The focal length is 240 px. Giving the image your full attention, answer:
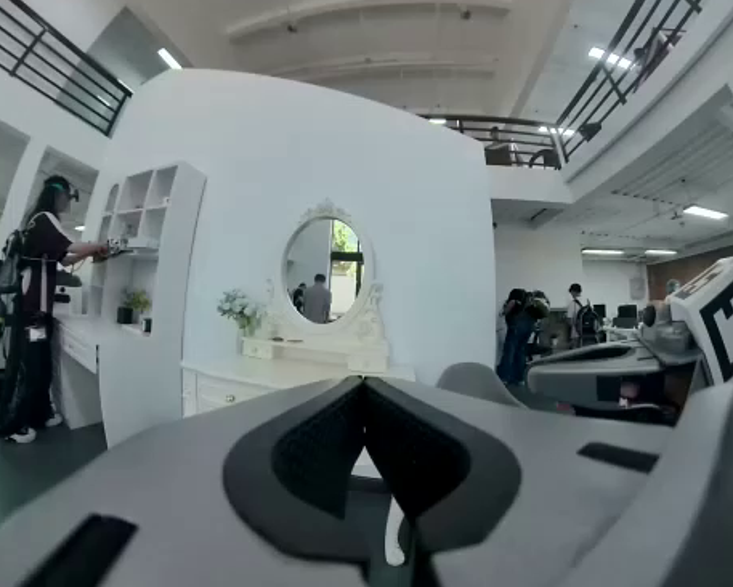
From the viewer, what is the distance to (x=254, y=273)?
1.304 meters

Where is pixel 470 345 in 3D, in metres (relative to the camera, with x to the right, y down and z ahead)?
(0.533, 0.276, 1.198)

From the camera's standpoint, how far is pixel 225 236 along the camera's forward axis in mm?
1337

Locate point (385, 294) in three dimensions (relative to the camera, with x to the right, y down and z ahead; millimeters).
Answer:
(98, 5, 1237)

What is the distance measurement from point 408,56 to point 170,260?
529.9cm

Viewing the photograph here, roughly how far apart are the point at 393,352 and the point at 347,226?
70.2 cm

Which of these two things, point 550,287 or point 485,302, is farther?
point 550,287

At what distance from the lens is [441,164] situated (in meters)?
1.241

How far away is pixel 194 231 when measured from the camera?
1379 mm

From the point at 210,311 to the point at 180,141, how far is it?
1.440 meters

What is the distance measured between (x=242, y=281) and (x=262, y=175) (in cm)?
67.7

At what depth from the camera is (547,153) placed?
285.1cm

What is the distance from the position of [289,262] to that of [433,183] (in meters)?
0.925

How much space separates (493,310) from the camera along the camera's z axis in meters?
1.196

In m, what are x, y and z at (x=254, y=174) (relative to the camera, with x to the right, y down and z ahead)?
(-0.723, -0.753, 1.340)

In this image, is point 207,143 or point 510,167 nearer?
point 207,143

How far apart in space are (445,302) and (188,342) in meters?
1.564

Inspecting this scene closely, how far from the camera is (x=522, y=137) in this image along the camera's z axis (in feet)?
10.006

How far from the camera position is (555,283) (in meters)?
3.626

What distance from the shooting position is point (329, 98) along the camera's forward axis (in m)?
1.327

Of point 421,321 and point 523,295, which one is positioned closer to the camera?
point 421,321
